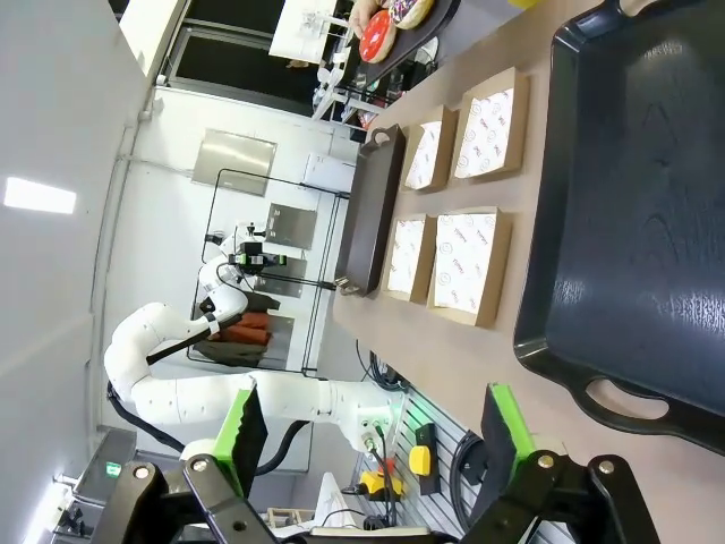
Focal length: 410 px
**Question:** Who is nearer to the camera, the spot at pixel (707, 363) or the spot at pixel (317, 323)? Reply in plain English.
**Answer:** In the comparison between the spot at pixel (707, 363) and the spot at pixel (317, 323), the closer to the camera is the spot at pixel (707, 363).

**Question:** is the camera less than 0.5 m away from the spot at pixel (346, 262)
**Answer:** nope

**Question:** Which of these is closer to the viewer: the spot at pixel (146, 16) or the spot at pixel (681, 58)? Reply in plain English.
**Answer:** Between the spot at pixel (146, 16) and the spot at pixel (681, 58), the one that comes first in depth is the spot at pixel (681, 58).

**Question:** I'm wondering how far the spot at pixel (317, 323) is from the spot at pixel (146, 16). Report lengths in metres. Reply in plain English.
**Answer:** The distance of the spot at pixel (146, 16) from the spot at pixel (317, 323) is about 3.841 m.

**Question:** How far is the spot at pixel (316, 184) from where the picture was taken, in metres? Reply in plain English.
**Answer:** Along the camera's viewing axis, the spot at pixel (316, 184) is 4.314 m out.

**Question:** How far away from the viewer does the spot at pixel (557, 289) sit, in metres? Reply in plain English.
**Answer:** Measured from the camera, the spot at pixel (557, 289) is 0.381 m away.

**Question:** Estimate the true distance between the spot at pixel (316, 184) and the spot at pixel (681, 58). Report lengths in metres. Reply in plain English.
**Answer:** The Euclidean distance from the spot at pixel (316, 184) to the spot at pixel (681, 58) measures 4.235 m.

